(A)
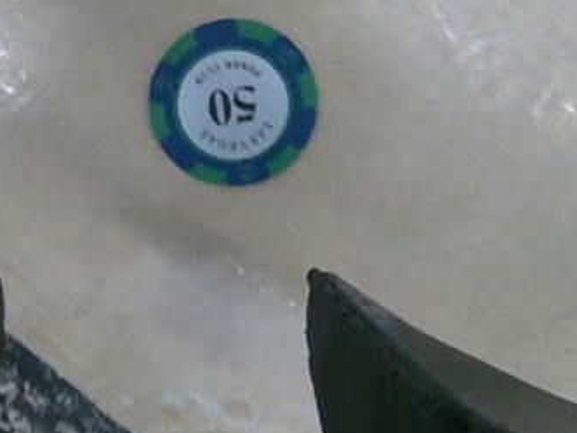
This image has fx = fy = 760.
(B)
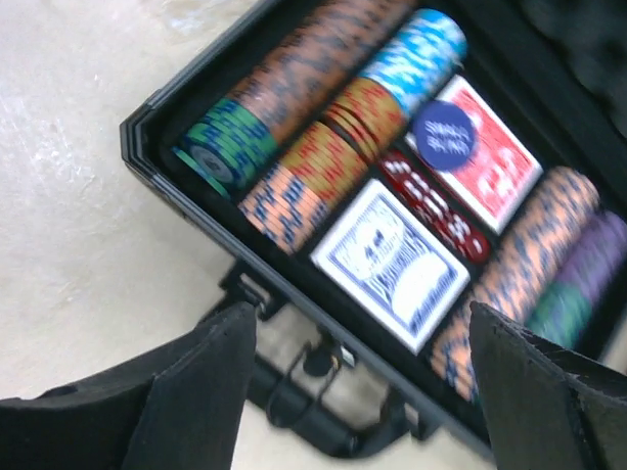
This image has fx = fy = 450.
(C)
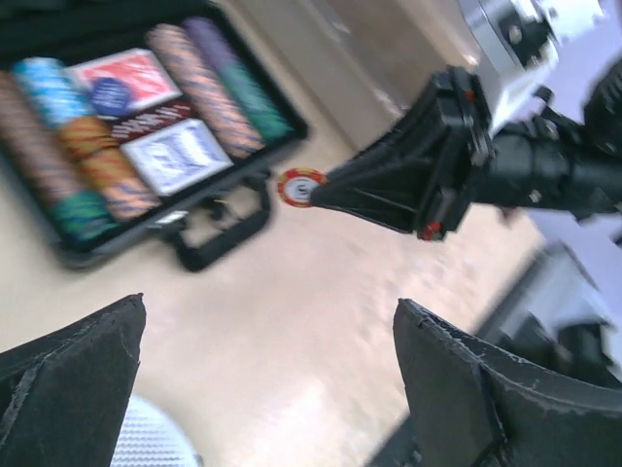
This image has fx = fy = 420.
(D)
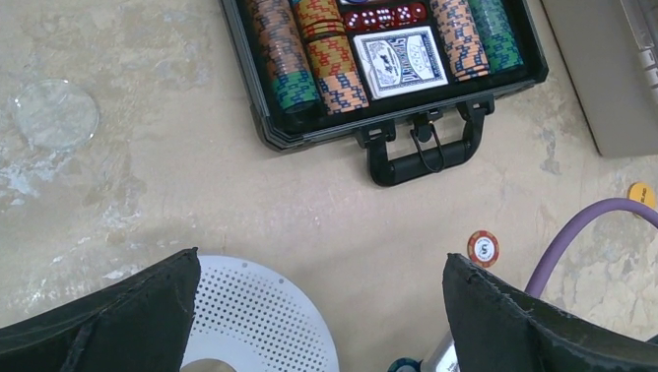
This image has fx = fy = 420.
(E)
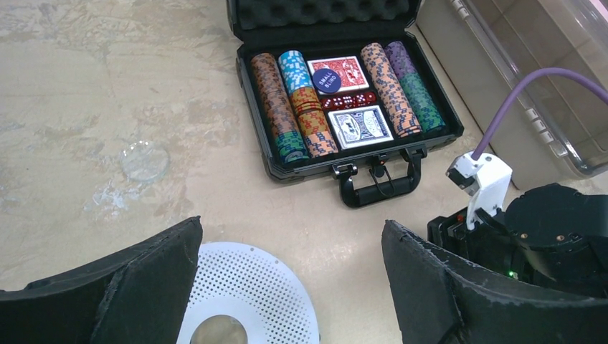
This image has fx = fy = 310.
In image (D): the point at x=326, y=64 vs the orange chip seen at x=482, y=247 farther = orange chip seen at x=482, y=247
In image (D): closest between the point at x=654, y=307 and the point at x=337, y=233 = point at x=337, y=233
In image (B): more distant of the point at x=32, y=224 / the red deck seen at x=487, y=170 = red deck seen at x=487, y=170
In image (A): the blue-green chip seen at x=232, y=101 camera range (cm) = 18.0
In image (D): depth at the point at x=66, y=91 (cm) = 35.1
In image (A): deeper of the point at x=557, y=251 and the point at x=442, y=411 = point at x=557, y=251
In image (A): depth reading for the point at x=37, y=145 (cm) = 18.3
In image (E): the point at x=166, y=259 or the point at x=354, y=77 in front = point at x=166, y=259
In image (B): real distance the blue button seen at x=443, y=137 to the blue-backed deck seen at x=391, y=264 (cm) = 9.1
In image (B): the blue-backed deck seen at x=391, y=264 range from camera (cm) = 27.2
